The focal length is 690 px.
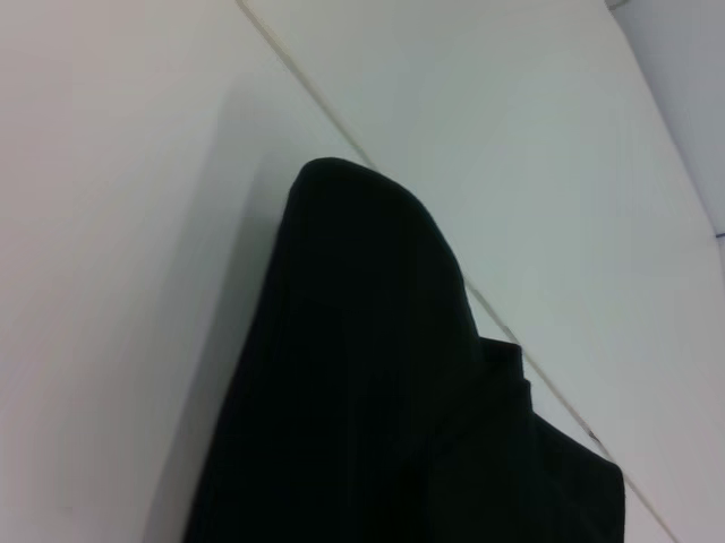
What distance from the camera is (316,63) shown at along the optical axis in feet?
0.890

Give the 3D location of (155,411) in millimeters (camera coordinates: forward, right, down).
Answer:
(172, -49, 34)

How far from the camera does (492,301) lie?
13.57 inches

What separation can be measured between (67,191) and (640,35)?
2.651ft

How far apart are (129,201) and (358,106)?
13.3 cm

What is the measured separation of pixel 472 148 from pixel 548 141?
0.130 metres

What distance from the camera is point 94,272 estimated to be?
16.8 centimetres

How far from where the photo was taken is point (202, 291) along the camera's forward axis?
19.4cm

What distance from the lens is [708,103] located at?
2.803 ft

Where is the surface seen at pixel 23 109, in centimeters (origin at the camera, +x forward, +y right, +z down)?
(16.4, -7.8, -3.9)

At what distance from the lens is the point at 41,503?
0.473 ft

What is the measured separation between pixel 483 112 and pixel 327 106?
155 mm

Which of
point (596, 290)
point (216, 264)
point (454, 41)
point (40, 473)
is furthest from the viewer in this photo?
point (596, 290)

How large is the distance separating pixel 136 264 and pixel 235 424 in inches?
1.96

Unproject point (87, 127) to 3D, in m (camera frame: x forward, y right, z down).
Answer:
(0.177, -0.068, -0.038)

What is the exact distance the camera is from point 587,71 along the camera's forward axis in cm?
61.7

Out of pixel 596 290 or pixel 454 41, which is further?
pixel 596 290

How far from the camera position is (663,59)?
830 millimetres

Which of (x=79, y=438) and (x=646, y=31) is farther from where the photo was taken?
(x=646, y=31)

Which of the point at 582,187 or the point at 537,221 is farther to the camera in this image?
the point at 582,187

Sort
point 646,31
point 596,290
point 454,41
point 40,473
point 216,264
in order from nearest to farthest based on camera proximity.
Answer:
point 40,473 → point 216,264 → point 454,41 → point 596,290 → point 646,31

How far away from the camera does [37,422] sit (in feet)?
0.485

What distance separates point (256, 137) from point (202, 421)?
0.098 meters
